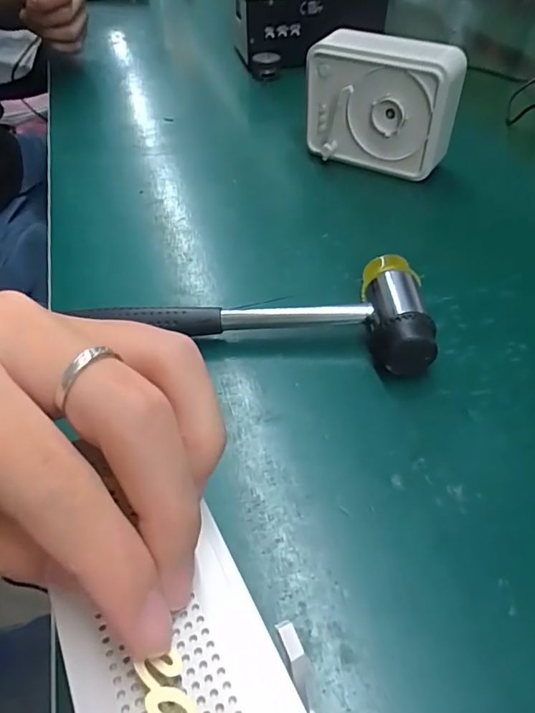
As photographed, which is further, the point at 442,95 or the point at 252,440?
the point at 442,95

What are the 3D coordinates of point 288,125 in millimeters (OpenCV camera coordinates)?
(22, -236, 520)

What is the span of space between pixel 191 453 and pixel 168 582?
29mm

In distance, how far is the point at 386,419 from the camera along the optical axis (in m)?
0.28

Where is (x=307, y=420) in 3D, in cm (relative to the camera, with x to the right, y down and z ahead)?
(2.2, 3.6, 28.7)

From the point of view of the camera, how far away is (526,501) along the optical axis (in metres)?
0.24

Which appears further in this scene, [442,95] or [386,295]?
[442,95]

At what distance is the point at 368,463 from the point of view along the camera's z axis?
0.859ft

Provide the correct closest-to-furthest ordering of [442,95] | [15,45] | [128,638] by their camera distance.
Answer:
[128,638] → [442,95] → [15,45]

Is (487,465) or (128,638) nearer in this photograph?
(128,638)

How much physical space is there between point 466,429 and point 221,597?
0.19 meters

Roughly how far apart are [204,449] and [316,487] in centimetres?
14.0

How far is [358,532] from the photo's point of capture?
9.28 inches

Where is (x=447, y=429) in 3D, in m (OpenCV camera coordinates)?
(0.097, 0.039, 0.274)

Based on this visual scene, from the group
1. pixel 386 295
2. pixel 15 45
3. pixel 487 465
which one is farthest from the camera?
pixel 15 45

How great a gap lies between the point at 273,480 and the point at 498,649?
4.59 inches

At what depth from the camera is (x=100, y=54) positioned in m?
0.73

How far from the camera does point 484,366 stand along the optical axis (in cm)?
30.4

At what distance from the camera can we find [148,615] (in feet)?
0.34

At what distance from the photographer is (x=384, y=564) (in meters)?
0.23

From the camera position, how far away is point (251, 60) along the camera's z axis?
0.66 meters

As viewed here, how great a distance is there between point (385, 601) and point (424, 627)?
0.057 ft
